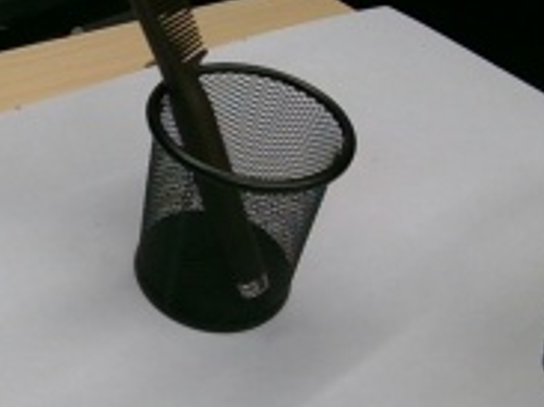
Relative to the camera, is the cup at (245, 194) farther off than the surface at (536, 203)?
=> nope
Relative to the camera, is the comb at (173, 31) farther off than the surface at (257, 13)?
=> nope
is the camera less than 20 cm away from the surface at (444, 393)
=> nope
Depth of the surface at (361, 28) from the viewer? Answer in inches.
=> 23.7 in.
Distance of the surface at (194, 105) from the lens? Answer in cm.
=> I'd estimate 27.8 cm.
